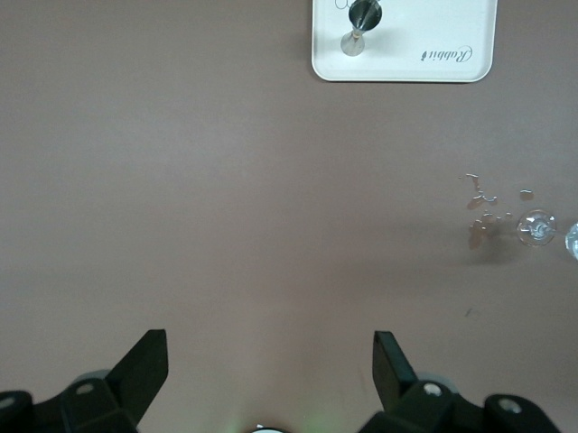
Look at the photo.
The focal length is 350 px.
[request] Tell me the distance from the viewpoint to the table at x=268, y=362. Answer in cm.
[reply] 68.3 cm.
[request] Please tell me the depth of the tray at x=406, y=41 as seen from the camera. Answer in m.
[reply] Its depth is about 0.596 m.
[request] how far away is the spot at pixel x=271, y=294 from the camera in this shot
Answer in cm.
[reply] About 66.5 cm.
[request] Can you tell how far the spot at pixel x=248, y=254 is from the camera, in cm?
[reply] The spot at pixel x=248, y=254 sits about 65.5 cm away.
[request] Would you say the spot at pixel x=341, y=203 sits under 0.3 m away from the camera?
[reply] Nope
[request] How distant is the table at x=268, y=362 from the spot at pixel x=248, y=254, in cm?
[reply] 21.8 cm
